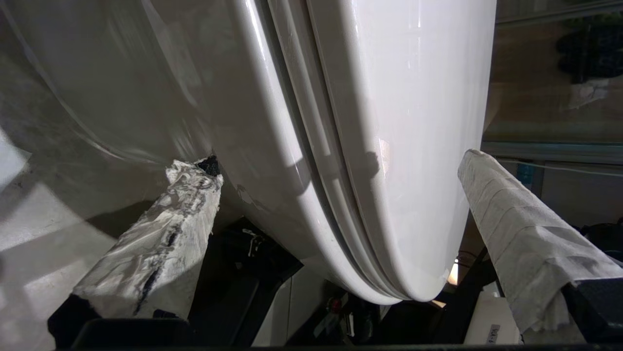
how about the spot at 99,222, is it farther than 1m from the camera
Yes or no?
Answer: no
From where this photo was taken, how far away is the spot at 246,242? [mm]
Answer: 476mm
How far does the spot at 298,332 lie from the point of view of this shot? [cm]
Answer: 50.4cm
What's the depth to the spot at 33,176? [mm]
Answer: 428mm
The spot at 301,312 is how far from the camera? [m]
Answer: 0.501m
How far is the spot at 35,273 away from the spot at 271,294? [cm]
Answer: 31.8cm
